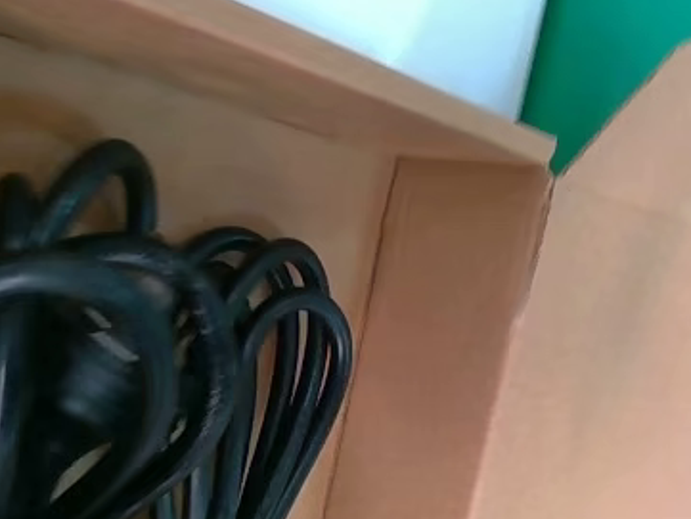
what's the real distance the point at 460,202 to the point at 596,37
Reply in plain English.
About 138 mm.

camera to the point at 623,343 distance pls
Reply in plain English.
233 mm from the camera.

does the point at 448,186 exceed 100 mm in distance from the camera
yes

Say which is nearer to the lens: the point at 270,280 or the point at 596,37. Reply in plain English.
the point at 270,280

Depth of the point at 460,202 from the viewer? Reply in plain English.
Roughly 213 mm from the viewpoint.

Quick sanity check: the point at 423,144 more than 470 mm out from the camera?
no

